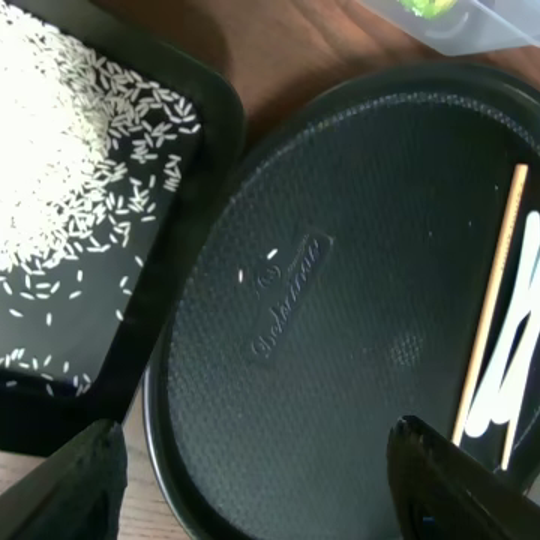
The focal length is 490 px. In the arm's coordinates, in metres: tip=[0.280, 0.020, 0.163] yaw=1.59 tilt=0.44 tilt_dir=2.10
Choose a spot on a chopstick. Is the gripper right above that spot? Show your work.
Chopstick: pixel (519, 174)
Where the gripper would land: (128, 261)
Error right in the image ≈ 0.261 m
Error up in the image ≈ 0.041 m
Image right, in the arm's axes = (cos(yaw), sin(yaw)) = (cos(1.59), sin(1.59)) = (-0.019, 1.000)
Image up, in the arm's axes = (-sin(yaw), cos(yaw)) = (-1.000, -0.019)
Move = error right × image right + error up × image up = 0.261 × (-0.019, 1.000) + 0.041 × (-1.000, -0.019) = (-0.046, 0.260) m
Goal = tip + move = (0.280, 0.020) + (-0.046, 0.260) = (0.234, 0.280) m
Length of the move = √((-0.046)² + 0.260²) = 0.264 m
Lined up (within 0.02 m)? 0.264 ≥ 0.02, so no
